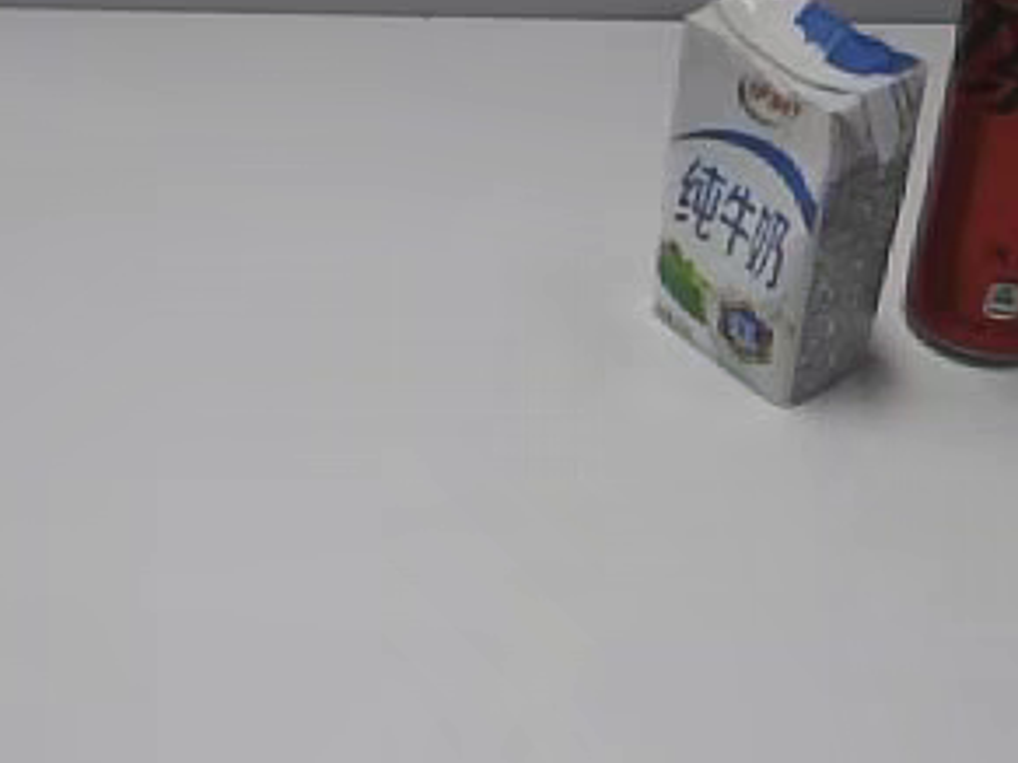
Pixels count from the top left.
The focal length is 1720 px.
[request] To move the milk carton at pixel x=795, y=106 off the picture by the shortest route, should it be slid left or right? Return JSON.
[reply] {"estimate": "right"}
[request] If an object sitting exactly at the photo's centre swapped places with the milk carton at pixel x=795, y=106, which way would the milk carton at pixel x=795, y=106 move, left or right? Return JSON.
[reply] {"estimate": "left"}
